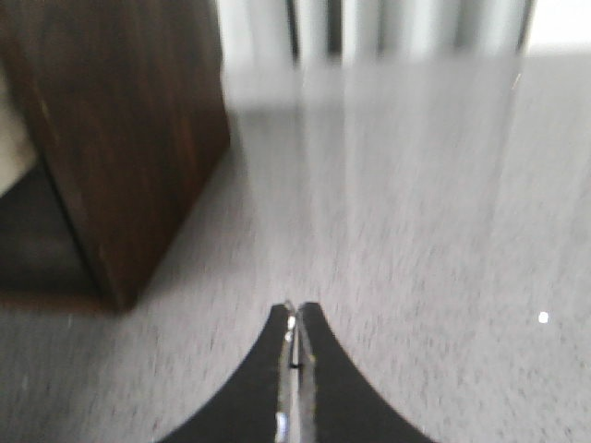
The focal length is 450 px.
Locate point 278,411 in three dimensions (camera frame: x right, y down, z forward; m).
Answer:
(-0.003, 0.031, 0.070)

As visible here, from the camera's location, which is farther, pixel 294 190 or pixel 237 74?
pixel 237 74

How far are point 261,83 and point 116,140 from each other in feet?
1.334

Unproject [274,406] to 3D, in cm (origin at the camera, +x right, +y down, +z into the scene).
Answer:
(-0.4, 3.0, 7.1)

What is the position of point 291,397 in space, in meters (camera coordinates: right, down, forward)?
(-0.002, 0.040, 0.097)

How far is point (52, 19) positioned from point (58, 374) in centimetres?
19.6

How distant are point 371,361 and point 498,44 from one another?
0.600 meters

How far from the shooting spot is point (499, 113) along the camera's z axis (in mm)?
509

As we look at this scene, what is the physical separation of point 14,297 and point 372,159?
1.052ft

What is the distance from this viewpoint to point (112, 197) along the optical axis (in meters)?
0.277

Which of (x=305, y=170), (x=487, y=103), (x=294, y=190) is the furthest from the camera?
(x=487, y=103)

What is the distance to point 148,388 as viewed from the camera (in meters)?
0.256

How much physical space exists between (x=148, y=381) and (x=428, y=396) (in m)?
0.154

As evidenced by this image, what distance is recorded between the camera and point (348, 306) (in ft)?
0.961

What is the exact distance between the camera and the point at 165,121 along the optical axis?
342mm

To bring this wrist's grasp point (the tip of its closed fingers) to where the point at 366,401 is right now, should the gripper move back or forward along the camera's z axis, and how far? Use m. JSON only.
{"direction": "back", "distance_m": 0.044}

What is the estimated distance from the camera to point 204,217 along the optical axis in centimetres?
38.8

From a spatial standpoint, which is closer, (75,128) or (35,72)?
(35,72)

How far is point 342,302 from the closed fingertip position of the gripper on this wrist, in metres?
0.183

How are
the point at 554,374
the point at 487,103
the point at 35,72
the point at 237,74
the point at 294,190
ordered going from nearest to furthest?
the point at 35,72, the point at 554,374, the point at 294,190, the point at 487,103, the point at 237,74

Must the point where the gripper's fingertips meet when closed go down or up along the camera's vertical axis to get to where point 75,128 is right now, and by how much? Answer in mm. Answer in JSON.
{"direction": "up", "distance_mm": 76}

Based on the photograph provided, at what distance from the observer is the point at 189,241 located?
36.2 cm

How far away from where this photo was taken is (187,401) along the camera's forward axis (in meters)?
0.247

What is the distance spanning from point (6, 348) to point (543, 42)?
0.736m

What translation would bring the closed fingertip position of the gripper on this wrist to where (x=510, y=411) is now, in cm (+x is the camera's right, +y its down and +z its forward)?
(10.4, 6.7, 11.0)

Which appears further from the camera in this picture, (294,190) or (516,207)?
(294,190)

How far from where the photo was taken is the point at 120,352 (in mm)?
278
